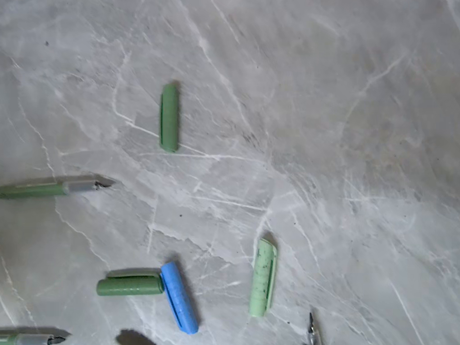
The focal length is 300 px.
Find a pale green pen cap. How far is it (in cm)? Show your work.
Location: (266, 254)
Endpoints: (259, 316), (267, 240)
Span in pixels = sqrt((267 - 259)^2 + (316 - 240)^2) = 76 px
True span ≈ 6.0 cm
Depth = focal length * true span / span in pixels = 300 * 6.0 / 76 = 23.7 cm
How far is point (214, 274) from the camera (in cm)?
26.2
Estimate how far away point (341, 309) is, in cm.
24.4
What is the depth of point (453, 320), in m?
0.233
